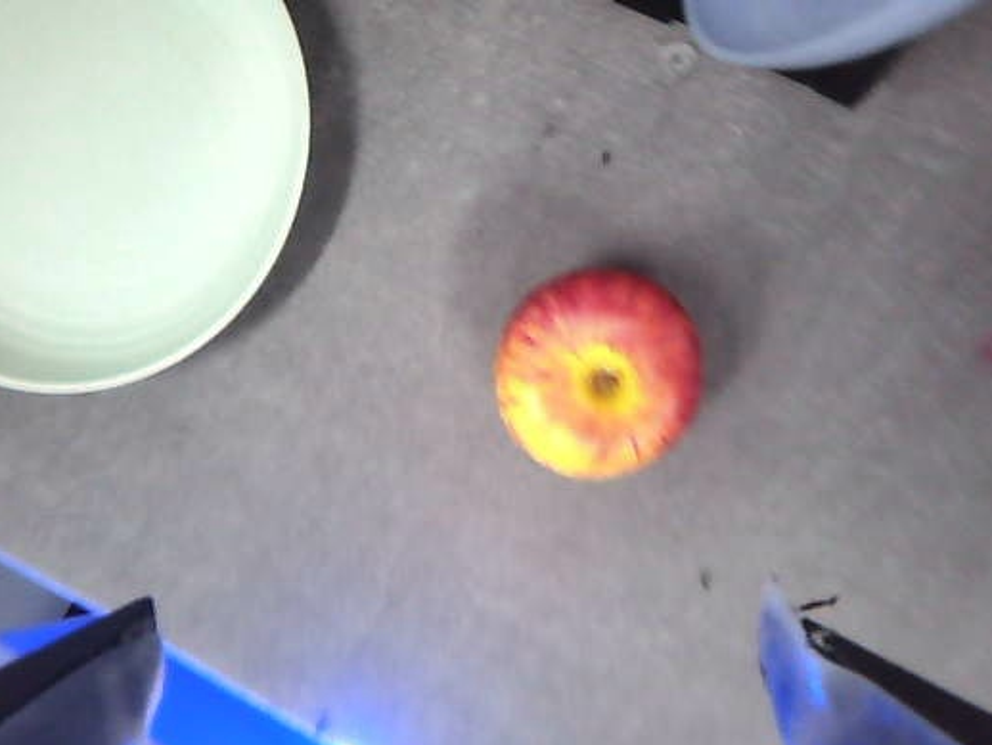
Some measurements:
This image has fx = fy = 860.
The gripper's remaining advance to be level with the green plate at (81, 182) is 25 centimetres.
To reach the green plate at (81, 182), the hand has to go left.
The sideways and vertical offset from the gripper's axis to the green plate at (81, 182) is 15 centimetres to the left and 5 centimetres up.
